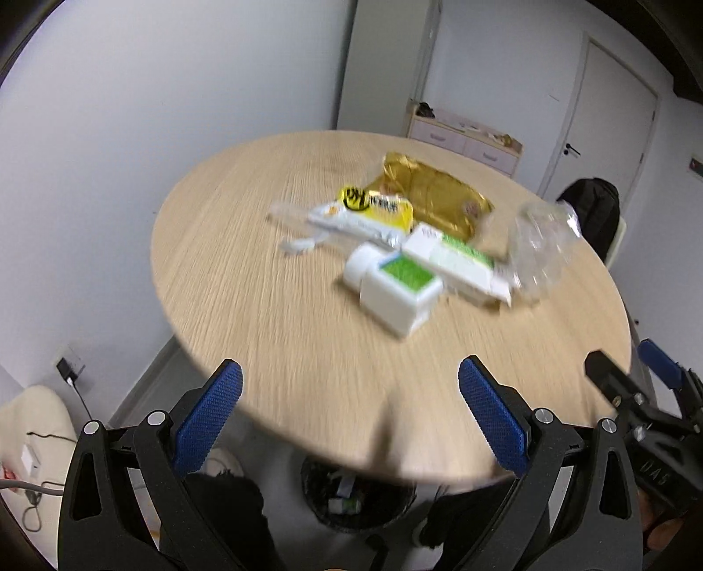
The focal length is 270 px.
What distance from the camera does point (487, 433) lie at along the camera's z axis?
7.9 cm

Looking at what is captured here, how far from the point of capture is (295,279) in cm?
22.1

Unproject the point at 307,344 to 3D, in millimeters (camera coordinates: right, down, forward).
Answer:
(-28, 37, 178)

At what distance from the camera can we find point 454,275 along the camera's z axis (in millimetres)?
225

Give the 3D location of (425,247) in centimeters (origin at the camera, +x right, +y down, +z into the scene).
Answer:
(7.1, -3.8, 24.3)

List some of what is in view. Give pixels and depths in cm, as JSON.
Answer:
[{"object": "round wooden desk", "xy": [246, 308], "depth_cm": 19.2}, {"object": "flat white packet", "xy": [347, 224], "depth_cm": 27.2}]

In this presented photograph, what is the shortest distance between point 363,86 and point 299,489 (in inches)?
69.87

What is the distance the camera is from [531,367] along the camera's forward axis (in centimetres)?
18.3

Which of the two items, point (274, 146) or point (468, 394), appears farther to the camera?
point (274, 146)

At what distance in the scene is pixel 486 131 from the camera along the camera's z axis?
1.58m

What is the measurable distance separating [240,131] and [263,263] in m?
0.84

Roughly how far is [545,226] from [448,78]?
2.15 meters

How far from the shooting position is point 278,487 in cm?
62.3

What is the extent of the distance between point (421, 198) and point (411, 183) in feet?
0.07

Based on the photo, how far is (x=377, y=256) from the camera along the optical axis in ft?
0.64

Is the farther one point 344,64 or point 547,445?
point 344,64

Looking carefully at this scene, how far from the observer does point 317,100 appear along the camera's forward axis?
1.16m

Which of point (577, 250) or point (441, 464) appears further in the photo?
point (577, 250)
